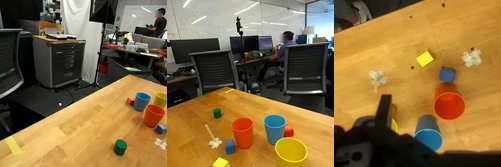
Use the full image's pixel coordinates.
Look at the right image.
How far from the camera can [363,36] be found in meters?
0.554

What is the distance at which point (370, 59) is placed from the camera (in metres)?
0.578

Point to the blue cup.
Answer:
(428, 133)

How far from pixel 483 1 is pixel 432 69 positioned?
203 mm

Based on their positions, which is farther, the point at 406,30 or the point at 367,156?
the point at 406,30

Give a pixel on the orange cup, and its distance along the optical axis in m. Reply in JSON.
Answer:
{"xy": [448, 101], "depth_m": 0.618}

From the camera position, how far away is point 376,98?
624 mm

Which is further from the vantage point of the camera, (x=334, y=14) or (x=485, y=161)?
(x=334, y=14)

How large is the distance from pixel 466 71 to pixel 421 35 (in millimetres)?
153

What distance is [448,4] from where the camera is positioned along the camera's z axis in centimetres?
51.9

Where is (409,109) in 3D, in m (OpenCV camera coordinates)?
(-0.024, 0.074, 0.637)

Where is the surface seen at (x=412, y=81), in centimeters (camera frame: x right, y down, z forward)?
(-1.3, -0.7, 60.0)

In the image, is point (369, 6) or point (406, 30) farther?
point (369, 6)

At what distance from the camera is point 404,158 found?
85mm

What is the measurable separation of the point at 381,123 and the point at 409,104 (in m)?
0.512

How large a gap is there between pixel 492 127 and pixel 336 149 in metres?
0.620

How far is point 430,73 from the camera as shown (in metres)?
0.590

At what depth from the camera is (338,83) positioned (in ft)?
1.996

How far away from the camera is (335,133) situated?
0.104m
